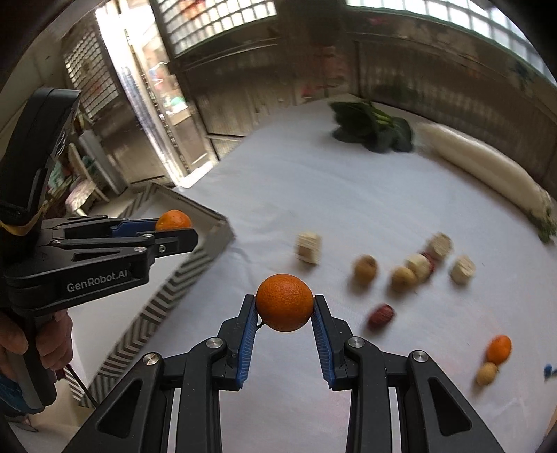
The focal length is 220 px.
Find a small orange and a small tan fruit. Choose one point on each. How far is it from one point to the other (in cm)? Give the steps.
Small orange: pixel (283, 298), depth ≈ 10.4 cm
Small tan fruit: pixel (403, 279), depth ≈ 17.3 cm
Offset across the image ≈ 11.2 cm
Depth offset = 17.3 − 10.4 = 6.9 cm
Distance = √(offset across the image² + depth offset²) = √(11.2² + 6.9²) = 13.2 cm
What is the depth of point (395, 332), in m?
0.165
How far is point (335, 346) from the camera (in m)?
0.074
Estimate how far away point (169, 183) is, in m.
1.859
